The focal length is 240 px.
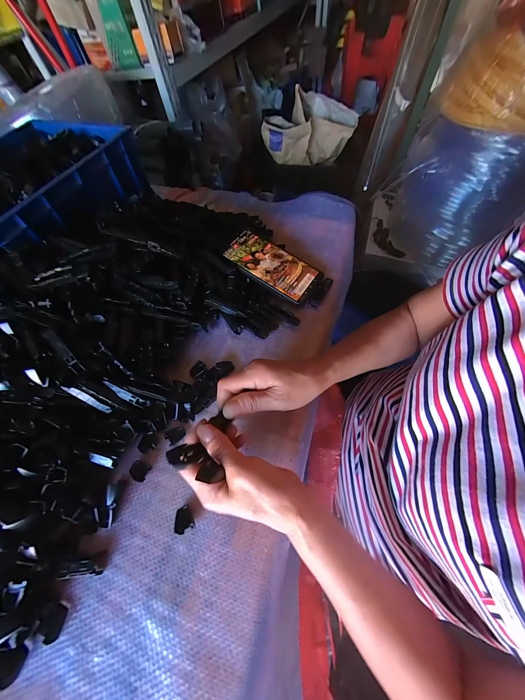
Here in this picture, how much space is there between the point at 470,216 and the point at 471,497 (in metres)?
0.75

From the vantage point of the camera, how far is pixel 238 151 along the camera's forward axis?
3.384 ft

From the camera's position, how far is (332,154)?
100.6cm

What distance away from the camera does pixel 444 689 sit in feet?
0.57

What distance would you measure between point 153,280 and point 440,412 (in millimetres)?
336

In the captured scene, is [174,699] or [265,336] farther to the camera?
[265,336]

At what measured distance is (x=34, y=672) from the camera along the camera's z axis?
21.3 centimetres

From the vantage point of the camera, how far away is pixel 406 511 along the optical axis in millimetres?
213

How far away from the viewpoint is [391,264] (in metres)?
0.75

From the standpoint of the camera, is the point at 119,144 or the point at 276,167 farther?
the point at 276,167

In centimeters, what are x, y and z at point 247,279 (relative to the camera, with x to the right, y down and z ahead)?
(-2.4, -11.2, 38.7)

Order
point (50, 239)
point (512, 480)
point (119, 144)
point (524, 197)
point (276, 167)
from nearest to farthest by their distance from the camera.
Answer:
point (512, 480) < point (50, 239) < point (119, 144) < point (524, 197) < point (276, 167)

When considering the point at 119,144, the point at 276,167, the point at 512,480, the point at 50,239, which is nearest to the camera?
the point at 512,480

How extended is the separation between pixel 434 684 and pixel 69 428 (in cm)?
38.6

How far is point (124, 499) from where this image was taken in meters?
0.27

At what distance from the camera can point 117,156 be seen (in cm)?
44.3

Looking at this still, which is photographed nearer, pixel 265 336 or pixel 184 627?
pixel 184 627

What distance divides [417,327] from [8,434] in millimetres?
481

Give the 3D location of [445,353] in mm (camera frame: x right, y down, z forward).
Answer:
(163, 3, 216)

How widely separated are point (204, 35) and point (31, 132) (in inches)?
26.40

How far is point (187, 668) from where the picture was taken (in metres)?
0.20

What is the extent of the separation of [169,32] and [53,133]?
0.50 meters

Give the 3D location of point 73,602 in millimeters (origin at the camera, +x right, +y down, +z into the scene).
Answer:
(-181, 242, 232)
